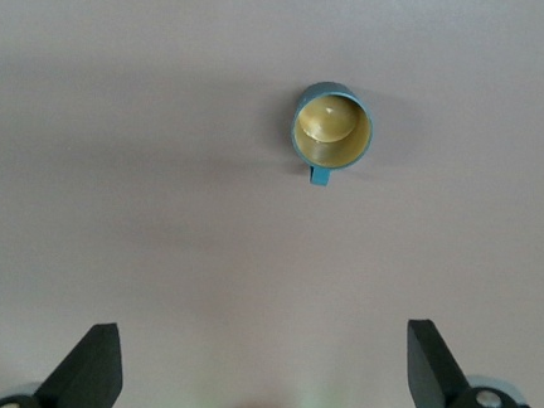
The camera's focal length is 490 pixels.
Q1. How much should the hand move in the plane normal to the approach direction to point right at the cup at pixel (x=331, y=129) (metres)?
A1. right 0.056 m / up 0.040 m

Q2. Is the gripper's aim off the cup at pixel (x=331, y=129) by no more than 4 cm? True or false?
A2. false

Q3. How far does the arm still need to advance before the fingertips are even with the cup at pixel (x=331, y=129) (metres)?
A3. 0.418 m

